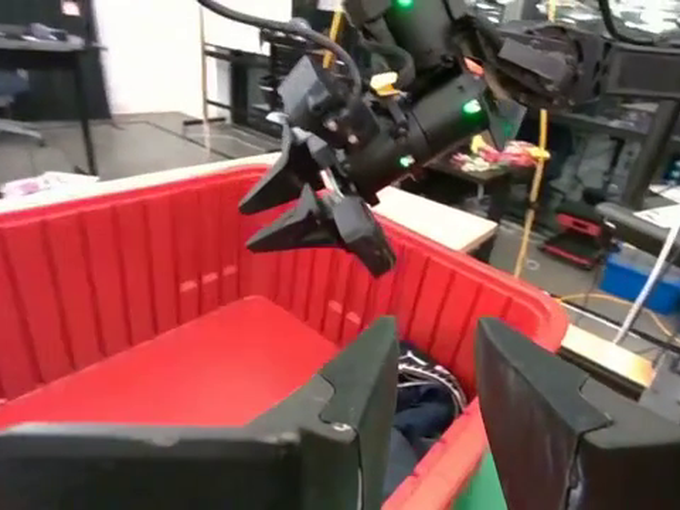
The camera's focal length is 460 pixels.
**Question:** Tell me the distance between the camera and the spot at x=210, y=27. Use centimeters.
**Answer:** approximately 387.4 centimeters

**Question:** Next: depth of the spot at x=17, y=395 minus depth of the spot at x=550, y=309. Use centimeters.
**Answer:** approximately 8.0 centimeters

**Question:** What is the distance between the camera and the spot at x=570, y=186, in centimeters?
**Answer:** approximately 339.3 centimeters

**Question:** Need to know the nearer one: the spot at x=621, y=71 or the spot at x=225, y=352.
**Answer:** the spot at x=621, y=71

**Question:** Camera-to-spot at x=26, y=248 range, in centimeters?
**Answer:** approximately 43.5 centimeters

**Question:** How far apart, point to point, are the spot at x=550, y=309 and the spot at x=26, y=248, in centimeters?
**Answer:** approximately 47.8 centimeters

**Question:** How far does the spot at x=17, y=395 sit from the spot at x=225, y=352, in centimeters?
**Answer:** approximately 20.7 centimeters

